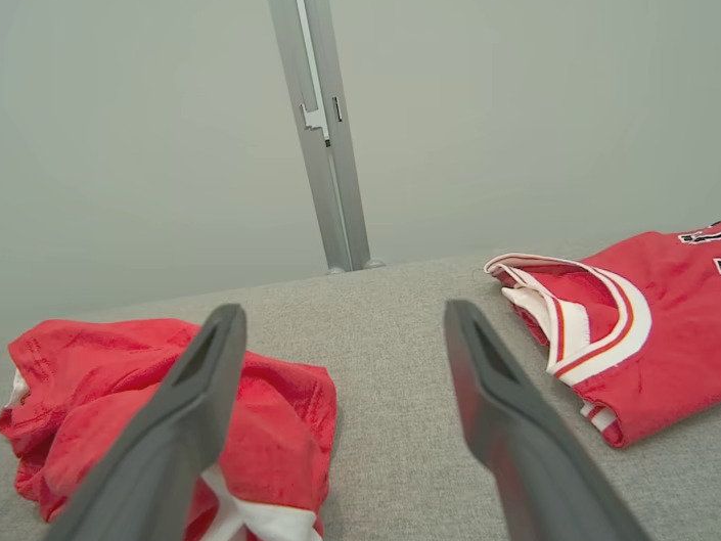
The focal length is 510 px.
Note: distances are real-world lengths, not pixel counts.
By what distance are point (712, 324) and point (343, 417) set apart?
0.221 metres

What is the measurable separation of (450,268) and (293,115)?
383 millimetres

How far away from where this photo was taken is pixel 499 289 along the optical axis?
1.383 ft

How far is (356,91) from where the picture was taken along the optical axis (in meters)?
0.720

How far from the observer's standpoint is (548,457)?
0.072 metres

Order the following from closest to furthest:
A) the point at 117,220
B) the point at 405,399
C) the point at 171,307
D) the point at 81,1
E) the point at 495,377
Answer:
the point at 495,377 → the point at 405,399 → the point at 171,307 → the point at 81,1 → the point at 117,220

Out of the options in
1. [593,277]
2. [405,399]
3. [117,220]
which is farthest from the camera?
[117,220]

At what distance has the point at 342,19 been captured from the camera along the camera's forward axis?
681mm

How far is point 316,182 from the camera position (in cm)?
77.1

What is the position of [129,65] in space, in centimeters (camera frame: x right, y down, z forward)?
(-33.0, -29.2, 69.2)

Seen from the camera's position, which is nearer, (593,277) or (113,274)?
(593,277)

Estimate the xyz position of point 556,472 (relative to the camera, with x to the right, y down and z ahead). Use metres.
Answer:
(0.027, 0.028, 0.070)

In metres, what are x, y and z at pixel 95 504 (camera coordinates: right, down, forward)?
(-0.034, 0.030, 0.060)

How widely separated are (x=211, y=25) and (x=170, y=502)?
0.732 metres

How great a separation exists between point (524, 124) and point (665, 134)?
204 mm

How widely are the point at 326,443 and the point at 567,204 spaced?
25.56 inches

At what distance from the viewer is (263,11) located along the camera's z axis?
668 millimetres

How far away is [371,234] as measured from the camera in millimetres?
815

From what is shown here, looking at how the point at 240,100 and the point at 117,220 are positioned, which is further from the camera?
the point at 117,220

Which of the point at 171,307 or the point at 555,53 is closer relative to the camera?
the point at 171,307

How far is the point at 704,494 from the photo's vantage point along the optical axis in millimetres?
235

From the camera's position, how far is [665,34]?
27.19 inches

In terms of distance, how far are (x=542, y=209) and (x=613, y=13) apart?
276 mm
